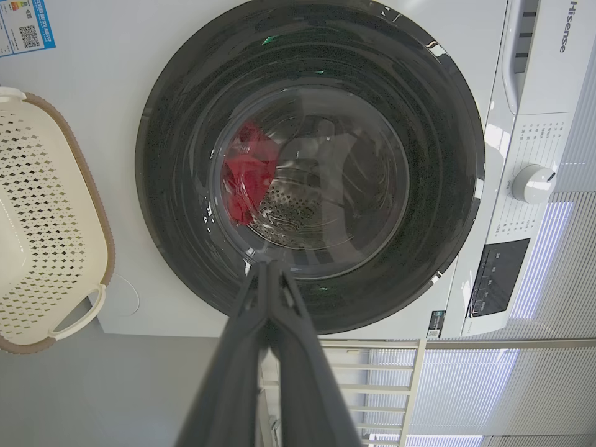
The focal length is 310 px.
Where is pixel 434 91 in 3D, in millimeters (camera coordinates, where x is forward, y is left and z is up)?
(331, -149, 144)

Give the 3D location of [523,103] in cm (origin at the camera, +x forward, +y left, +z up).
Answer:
(36.6, -27.1, 14.5)

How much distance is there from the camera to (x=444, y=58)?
31.2cm

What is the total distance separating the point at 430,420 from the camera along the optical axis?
170.2 centimetres

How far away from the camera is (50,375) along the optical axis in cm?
46.2

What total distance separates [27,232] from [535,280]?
5.982ft

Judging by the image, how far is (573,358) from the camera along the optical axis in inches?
63.53

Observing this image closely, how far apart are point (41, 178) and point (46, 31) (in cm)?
19.2

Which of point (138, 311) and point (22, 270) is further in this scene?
point (138, 311)

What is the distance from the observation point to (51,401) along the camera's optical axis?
0.461 m

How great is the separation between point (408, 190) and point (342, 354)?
1200mm

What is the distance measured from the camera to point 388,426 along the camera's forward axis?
5.165 feet

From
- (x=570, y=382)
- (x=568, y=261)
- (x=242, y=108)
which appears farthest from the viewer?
(x=570, y=382)

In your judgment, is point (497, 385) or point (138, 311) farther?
point (497, 385)

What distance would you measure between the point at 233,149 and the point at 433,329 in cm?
45.5

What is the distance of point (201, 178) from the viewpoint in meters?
0.412

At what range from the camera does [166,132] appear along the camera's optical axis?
14.22 inches
